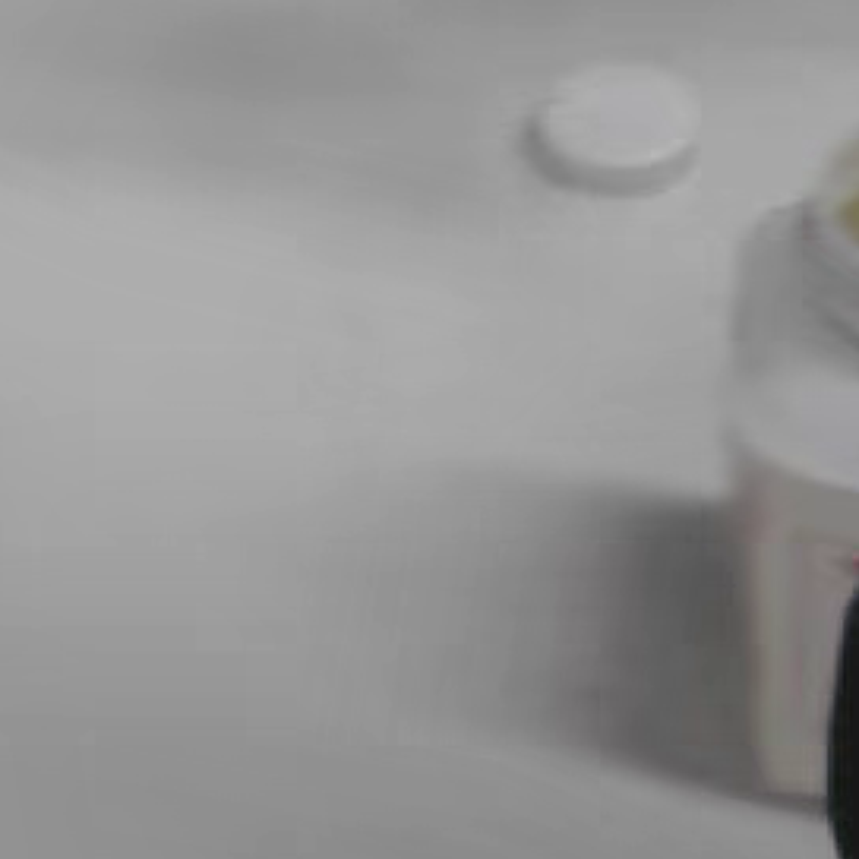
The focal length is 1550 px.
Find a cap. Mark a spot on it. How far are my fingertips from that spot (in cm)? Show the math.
Where the fingertips would meet: pixel (332, 697), depth: about 12.0 cm
Cap: pixel (617, 124), depth: about 36.6 cm
Forward = object depth - fingertip depth = 36.6 - 12.0 = 24.6 cm
Right of the fingertips: about 7.3 cm
Down from the fingertips: about -6.2 cm
Total distance = sqrt(forward^2 + right^2 + down^2) = sqrt(24.6^2 + 7.3^2 + (-6.2)^2) = 26.4 cm
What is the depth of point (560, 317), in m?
0.332
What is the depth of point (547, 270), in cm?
34.2
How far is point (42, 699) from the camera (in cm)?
28.1
